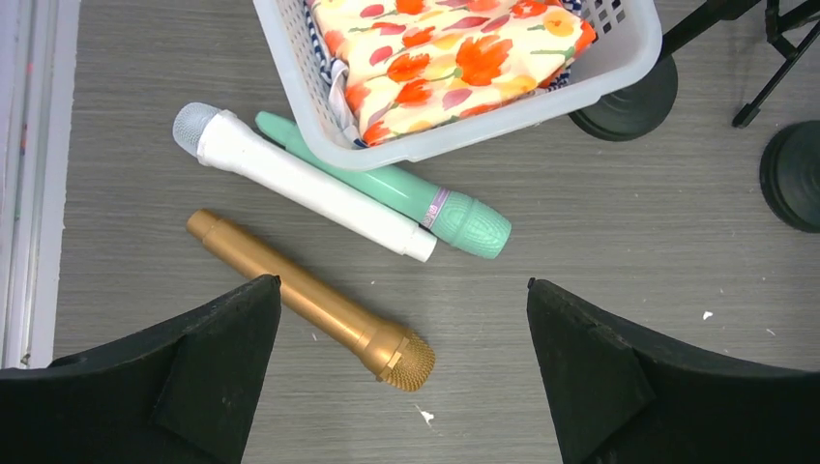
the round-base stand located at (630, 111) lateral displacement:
Right: 20.6 centimetres
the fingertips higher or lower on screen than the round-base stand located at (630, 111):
Lower
